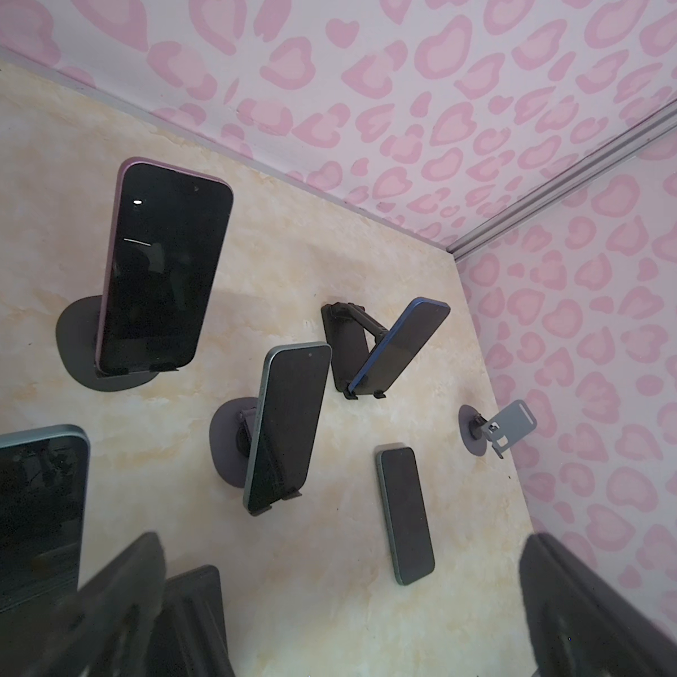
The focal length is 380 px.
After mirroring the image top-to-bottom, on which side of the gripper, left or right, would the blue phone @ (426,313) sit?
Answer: right
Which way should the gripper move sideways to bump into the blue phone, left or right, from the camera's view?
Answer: right
